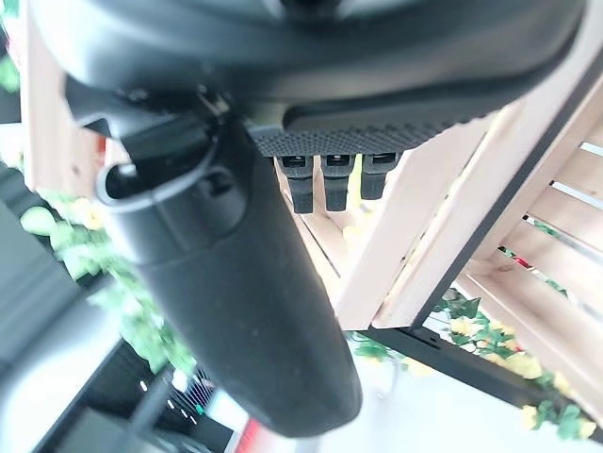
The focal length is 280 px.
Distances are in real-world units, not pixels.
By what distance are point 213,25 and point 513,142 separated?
0.793 ft

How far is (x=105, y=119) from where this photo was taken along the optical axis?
0.049 m

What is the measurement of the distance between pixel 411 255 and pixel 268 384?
205mm

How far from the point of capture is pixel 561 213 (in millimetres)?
507

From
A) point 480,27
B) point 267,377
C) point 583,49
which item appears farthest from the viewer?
point 583,49

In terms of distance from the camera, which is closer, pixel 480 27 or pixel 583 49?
pixel 480 27

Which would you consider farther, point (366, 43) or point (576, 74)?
point (576, 74)

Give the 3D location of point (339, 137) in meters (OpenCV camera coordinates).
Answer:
(0.012, -0.029, 0.084)

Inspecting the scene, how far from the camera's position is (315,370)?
2.89 inches

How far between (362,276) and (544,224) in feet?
1.647

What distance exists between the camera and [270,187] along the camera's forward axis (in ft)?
0.202

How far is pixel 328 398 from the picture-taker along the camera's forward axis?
0.079 metres

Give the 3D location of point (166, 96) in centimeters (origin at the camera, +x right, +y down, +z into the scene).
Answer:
(-2.3, -2.4, 4.9)

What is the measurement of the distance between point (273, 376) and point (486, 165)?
224 millimetres

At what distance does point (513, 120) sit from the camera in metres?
0.198

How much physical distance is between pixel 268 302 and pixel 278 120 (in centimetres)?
3.8

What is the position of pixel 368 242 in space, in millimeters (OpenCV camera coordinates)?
(54, 6, 222)

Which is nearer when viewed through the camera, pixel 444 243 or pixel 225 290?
pixel 225 290

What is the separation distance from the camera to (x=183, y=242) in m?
0.050

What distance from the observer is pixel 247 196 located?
0.178 feet

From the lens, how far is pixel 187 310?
0.056m

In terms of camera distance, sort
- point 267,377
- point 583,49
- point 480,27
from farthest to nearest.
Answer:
point 583,49 → point 267,377 → point 480,27
